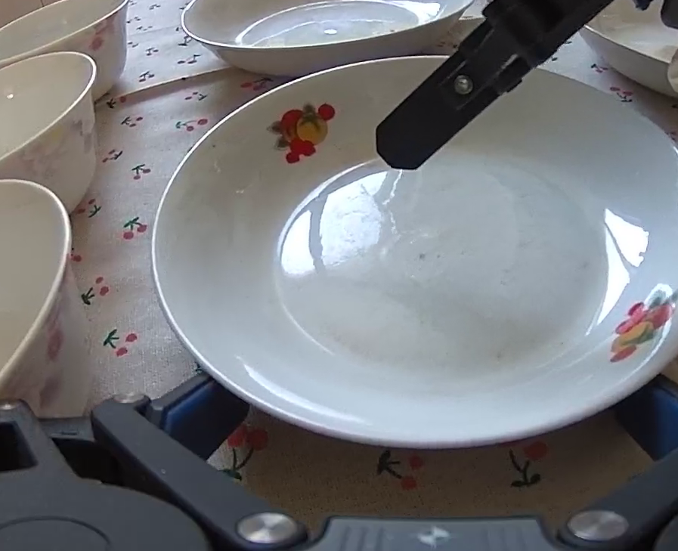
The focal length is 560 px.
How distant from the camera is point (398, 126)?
6.25 inches

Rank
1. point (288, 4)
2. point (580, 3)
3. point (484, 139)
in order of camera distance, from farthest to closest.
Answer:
point (288, 4) → point (484, 139) → point (580, 3)

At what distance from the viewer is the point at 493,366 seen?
15.0 centimetres

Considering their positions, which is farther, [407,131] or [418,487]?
[407,131]

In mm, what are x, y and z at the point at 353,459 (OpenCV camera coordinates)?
(3, 49, 146)

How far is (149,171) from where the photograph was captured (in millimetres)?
250

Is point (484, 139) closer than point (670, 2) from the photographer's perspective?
No

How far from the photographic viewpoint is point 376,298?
0.568 feet

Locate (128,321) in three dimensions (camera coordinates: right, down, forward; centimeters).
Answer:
(-7.5, 1.7, 19.0)

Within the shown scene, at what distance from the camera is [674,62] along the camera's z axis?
0.160 m

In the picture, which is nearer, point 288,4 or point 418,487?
point 418,487

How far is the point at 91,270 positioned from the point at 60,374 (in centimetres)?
9.4

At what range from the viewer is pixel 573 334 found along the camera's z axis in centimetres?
15.2

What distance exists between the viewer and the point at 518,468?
136 millimetres

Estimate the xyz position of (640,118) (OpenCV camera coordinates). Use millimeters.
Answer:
(107, -56, 176)

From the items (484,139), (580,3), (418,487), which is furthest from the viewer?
(484,139)

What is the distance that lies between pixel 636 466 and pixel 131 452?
123 millimetres

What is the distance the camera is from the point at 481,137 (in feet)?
0.706

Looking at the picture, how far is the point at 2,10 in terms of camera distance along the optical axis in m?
0.931

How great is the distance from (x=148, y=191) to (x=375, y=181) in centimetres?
10.2

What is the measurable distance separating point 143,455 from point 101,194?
0.194 m

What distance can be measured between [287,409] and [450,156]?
137 mm

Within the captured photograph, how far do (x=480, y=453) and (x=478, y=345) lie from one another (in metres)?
0.032
